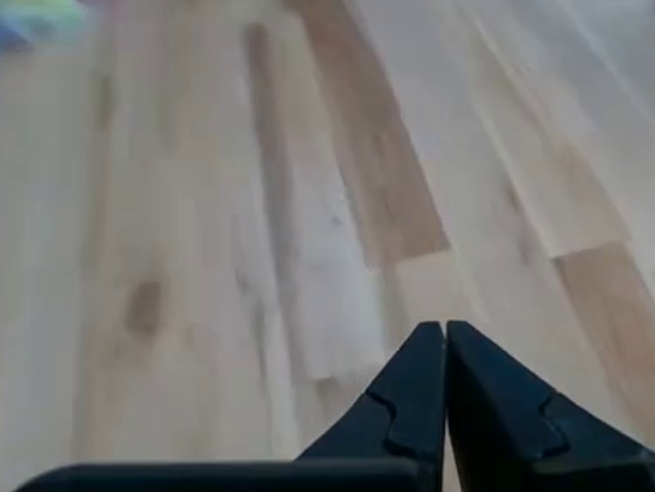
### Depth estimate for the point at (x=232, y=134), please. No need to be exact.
About 34 cm.

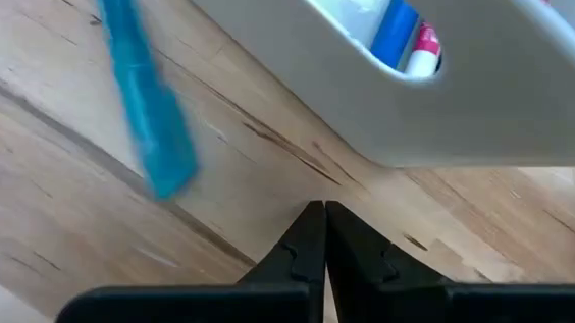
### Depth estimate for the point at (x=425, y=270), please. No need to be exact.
About 6 cm.

